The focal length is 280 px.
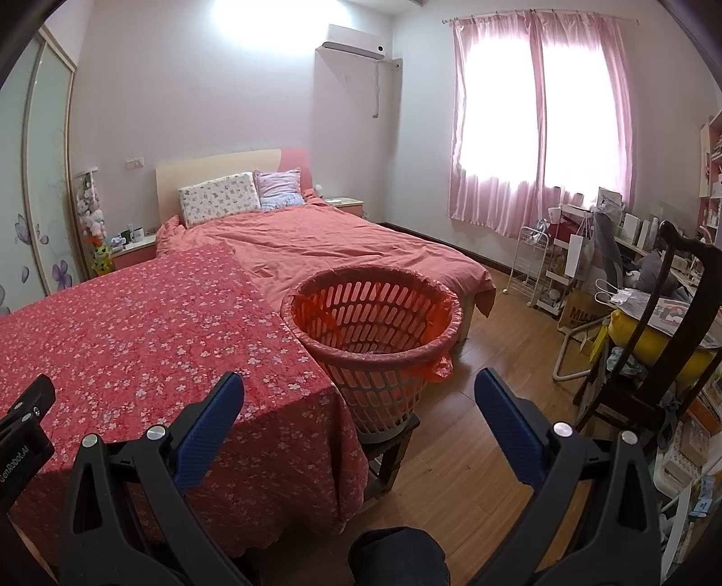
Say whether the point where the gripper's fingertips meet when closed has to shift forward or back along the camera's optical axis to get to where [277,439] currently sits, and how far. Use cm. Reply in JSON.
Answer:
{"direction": "forward", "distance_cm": 10.8}

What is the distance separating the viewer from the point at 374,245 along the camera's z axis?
1428mm

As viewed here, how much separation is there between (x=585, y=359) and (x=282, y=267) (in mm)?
1776

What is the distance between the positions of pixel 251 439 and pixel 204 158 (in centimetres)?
243.1

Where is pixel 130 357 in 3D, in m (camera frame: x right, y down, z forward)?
(-0.295, 0.082, 0.257)

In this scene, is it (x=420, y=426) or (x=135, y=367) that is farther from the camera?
(x=420, y=426)

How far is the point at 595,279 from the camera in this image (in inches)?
53.56

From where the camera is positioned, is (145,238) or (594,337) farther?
(145,238)

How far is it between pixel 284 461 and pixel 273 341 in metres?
0.141

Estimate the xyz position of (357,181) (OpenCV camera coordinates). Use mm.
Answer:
(-48, -1294, 3023)

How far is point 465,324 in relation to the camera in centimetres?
145.5

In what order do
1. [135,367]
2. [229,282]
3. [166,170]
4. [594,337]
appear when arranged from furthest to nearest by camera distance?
[166,170]
[594,337]
[229,282]
[135,367]

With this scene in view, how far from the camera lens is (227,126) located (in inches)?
75.97

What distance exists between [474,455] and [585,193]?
78.85 inches

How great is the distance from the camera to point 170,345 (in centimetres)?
28.9

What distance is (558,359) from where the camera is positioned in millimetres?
1258

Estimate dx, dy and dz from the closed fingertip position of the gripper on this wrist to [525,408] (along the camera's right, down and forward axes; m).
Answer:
(0.054, 0.002, -0.053)

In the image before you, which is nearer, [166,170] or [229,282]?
[229,282]

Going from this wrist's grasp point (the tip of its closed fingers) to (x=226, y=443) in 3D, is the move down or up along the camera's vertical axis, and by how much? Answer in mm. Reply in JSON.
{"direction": "down", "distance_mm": 99}

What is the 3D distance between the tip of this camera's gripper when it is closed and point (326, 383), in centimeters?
14.4

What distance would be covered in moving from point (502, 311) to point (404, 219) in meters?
1.866

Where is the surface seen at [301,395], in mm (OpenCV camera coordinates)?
(-56, 95, 244)

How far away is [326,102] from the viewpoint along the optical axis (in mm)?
2380

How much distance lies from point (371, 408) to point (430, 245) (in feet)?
3.835

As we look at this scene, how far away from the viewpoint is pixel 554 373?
1.168m

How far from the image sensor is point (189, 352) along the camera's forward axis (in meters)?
0.283

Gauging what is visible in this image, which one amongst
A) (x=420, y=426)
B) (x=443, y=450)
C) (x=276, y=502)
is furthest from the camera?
(x=420, y=426)
